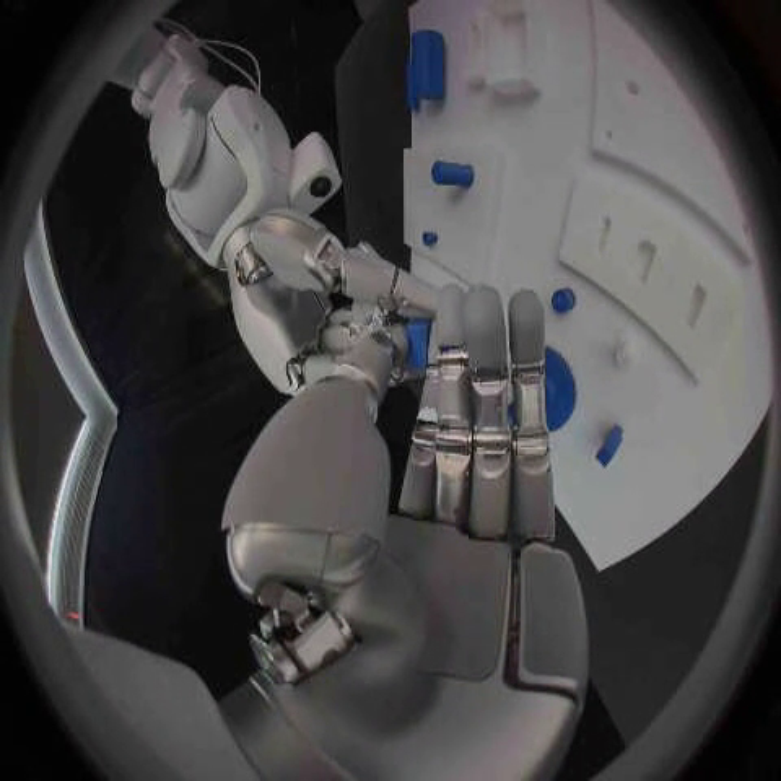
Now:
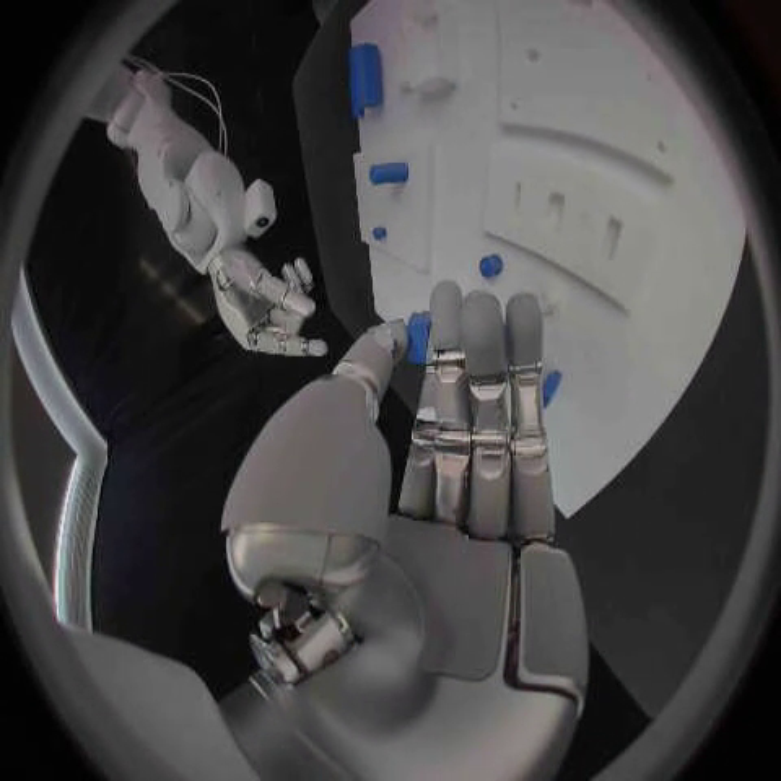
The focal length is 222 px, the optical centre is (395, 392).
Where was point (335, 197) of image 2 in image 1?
[375, 194]
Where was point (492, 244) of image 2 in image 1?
[568, 278]
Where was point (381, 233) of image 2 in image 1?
[432, 239]
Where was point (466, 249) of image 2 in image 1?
[535, 276]
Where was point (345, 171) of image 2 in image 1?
[391, 168]
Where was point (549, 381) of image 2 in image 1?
[610, 435]
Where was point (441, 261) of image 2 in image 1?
[502, 282]
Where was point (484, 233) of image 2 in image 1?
[559, 263]
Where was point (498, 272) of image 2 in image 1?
[572, 308]
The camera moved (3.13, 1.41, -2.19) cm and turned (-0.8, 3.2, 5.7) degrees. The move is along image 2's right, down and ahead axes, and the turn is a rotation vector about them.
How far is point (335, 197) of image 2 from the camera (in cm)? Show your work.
Match in image 1: (375, 194)
Lens distortion: too large to triangulate
Depth ~ 35.5 cm
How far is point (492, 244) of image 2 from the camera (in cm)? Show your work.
Match in image 1: (568, 278)
Lens distortion: too large to triangulate
Depth ~ 14.7 cm
